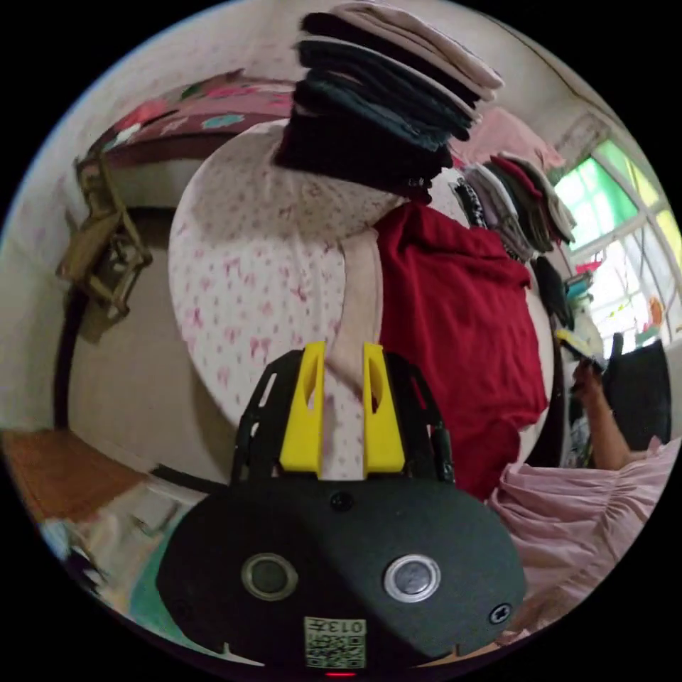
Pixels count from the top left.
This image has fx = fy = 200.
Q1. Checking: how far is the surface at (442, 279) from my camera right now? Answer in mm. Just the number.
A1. 310

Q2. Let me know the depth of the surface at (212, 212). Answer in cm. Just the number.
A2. 20.9

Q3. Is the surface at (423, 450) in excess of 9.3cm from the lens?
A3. nope

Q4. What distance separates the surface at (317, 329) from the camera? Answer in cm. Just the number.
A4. 22.4

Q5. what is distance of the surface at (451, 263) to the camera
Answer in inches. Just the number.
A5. 13.0

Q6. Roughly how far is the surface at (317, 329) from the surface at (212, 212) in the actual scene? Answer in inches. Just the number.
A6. 9.2

